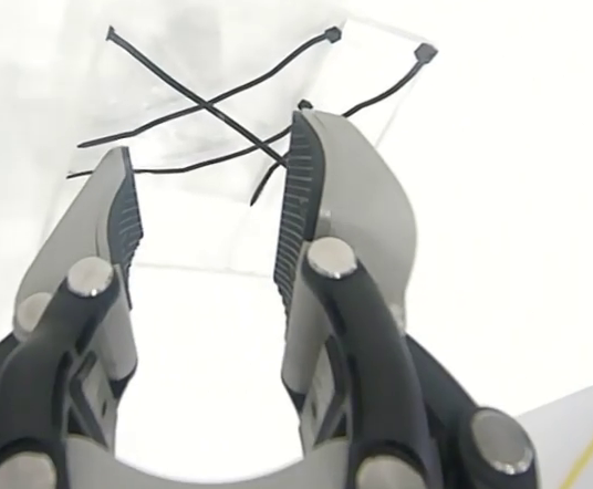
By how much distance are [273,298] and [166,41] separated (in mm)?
148

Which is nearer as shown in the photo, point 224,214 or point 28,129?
point 28,129

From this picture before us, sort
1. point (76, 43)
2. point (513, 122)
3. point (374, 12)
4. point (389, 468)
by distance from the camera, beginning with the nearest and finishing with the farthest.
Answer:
point (389, 468), point (76, 43), point (374, 12), point (513, 122)

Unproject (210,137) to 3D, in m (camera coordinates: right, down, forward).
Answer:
(-0.033, -0.041, 0.182)

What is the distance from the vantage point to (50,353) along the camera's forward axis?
2.87 inches

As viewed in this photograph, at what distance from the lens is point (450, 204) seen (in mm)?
267

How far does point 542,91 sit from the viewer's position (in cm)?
23.7

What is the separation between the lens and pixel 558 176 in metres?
0.28

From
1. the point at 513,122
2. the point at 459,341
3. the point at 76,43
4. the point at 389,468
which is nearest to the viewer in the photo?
the point at 389,468

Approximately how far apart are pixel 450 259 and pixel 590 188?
3.41 inches

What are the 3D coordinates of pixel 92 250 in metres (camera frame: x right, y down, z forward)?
(-0.040, 0.001, 0.093)

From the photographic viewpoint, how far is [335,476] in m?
0.07

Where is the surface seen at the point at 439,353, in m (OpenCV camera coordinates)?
(0.089, 0.066, 0.366)

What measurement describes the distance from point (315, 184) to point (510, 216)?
21.8 cm

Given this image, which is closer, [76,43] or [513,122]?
[76,43]

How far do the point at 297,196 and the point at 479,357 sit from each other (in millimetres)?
316

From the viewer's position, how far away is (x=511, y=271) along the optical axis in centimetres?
33.2

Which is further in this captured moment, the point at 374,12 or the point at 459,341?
the point at 459,341

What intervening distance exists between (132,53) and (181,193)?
0.205 ft

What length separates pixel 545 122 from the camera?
0.828 feet

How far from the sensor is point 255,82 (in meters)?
0.17

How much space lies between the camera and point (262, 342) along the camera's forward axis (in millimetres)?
283

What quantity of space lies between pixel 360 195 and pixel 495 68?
15.1 centimetres
